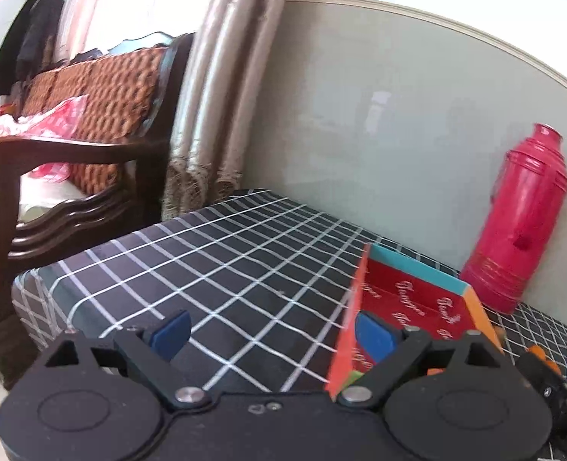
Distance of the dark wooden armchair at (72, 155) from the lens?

Close to 432 mm.

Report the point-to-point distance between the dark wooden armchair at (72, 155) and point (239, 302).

Somewhere around 460 mm.

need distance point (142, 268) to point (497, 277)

Around 543 mm, point to point.

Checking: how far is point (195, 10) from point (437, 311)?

I get 1078 mm.

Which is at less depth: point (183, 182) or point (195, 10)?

Point (183, 182) is closer to the camera.

